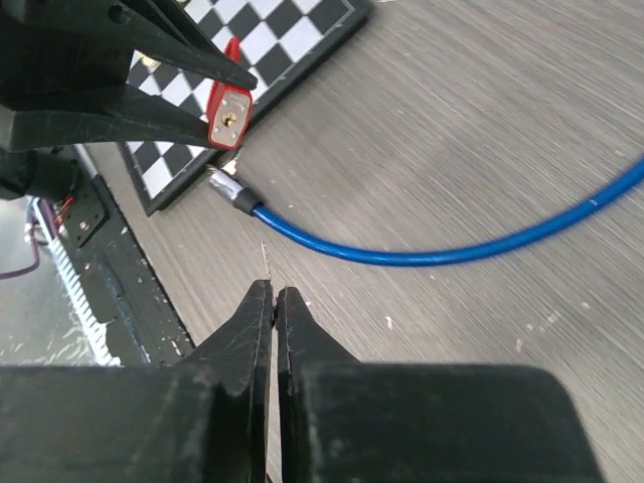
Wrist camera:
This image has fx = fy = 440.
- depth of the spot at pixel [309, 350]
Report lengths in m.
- I'd say 0.087 metres.
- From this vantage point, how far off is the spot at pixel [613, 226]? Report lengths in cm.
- Looks like 31.3 centimetres.
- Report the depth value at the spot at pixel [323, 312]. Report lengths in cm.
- Around 39.2 centimetres.
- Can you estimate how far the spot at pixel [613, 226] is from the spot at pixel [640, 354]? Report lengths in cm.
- Around 8.5 centimetres, point to point.
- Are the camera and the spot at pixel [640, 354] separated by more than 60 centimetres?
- no
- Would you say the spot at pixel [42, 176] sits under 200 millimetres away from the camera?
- no
